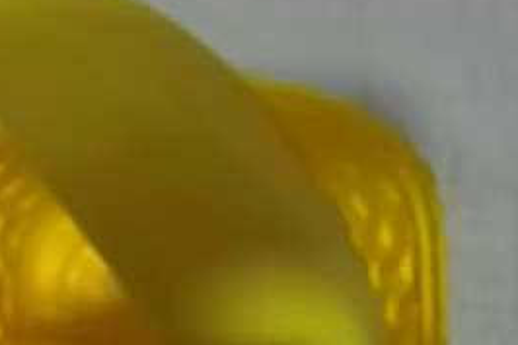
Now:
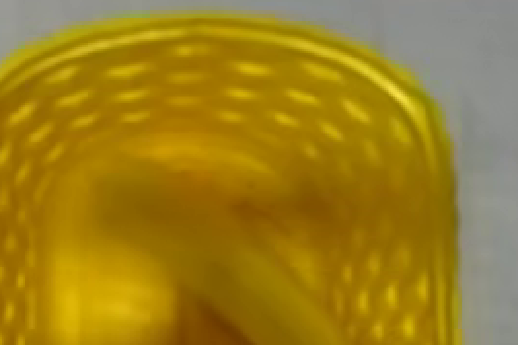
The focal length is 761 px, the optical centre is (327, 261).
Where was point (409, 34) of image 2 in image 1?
[395, 60]
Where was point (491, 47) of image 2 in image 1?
[480, 73]
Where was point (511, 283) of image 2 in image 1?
[497, 318]
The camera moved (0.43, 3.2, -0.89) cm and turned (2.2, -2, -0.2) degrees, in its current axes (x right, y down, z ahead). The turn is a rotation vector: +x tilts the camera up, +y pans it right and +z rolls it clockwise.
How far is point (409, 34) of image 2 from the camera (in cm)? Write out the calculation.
Same point in image 1: (395, 60)
Lens distortion: too large to triangulate
Estimated depth ≈ 37.8 cm
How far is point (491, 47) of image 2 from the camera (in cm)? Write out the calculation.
Same point in image 1: (480, 73)
Lens distortion: too large to triangulate
Estimated depth ≈ 38.7 cm
